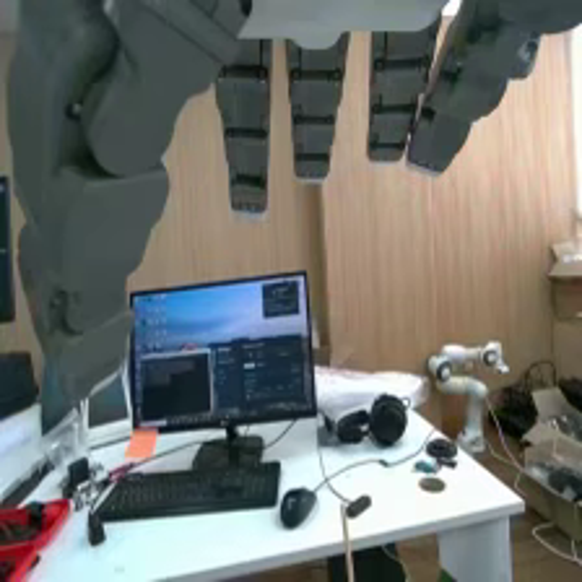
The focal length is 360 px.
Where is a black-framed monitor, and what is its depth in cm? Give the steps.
Position in the image: (229, 354)
Edges: (132, 373), (311, 362)
Size in the image = √((311 − 132)² + (373 − 362)²) = 179 px
Physical size ≈ 53.9 cm
Distance = focal length × physical size / size in the image = 360 × 53.9 / 179 = 108.4 cm
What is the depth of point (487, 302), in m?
2.886
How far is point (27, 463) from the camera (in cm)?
104.5
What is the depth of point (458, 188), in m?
2.816
